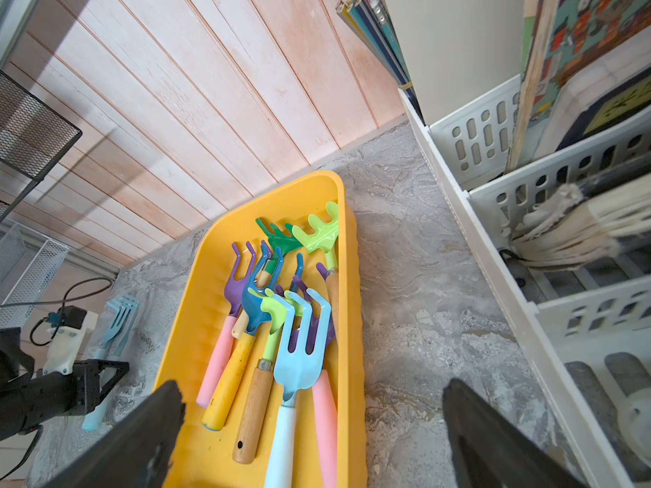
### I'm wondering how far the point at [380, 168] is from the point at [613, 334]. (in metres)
0.275 metres

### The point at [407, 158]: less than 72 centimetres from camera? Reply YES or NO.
YES

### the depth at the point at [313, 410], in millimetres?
262 millimetres

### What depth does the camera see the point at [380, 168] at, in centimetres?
38.4 centimetres

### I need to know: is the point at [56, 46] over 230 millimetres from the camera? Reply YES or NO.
YES

